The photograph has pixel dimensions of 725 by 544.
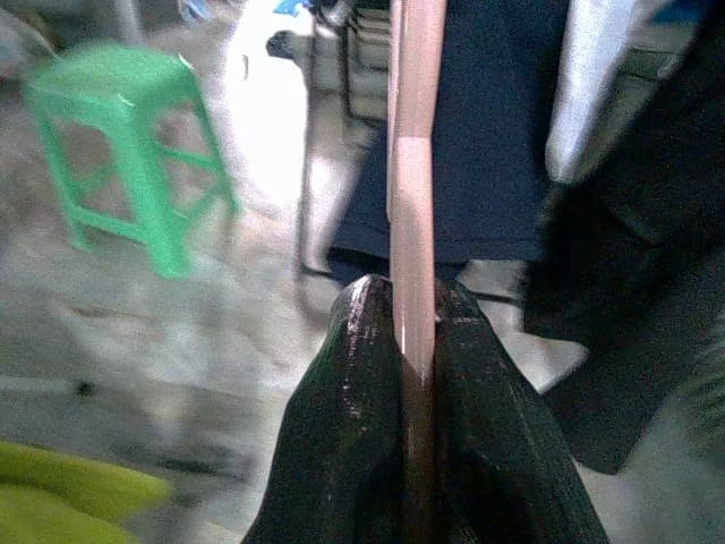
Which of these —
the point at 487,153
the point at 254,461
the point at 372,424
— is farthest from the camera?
the point at 254,461

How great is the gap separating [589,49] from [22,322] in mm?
1021

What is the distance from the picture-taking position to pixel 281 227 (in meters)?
1.10

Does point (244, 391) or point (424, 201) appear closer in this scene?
point (424, 201)

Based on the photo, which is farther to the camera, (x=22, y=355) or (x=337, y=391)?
(x=22, y=355)

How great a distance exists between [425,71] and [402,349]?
0.155 feet

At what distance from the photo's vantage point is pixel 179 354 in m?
0.86

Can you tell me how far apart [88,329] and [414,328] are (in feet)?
3.19

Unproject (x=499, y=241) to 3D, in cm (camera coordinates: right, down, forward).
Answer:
(10.6, -1.9, 35.4)

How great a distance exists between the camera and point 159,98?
33.35 inches

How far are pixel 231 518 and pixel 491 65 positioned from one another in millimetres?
697

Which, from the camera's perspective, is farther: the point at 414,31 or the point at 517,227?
the point at 517,227

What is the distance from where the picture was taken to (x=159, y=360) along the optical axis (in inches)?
33.43

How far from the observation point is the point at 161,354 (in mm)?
856

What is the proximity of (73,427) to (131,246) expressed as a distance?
398mm

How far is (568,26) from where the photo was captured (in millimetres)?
317

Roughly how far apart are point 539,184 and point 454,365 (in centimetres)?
32.3

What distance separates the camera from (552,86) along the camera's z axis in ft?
1.11

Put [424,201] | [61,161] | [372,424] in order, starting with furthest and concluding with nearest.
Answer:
[61,161]
[424,201]
[372,424]

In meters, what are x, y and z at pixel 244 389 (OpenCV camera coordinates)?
(-0.212, 0.219, 0.821)

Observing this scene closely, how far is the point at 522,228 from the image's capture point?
35.6 centimetres

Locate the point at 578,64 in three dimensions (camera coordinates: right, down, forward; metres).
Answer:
(0.152, -0.143, 0.320)

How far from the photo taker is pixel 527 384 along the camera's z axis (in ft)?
0.21
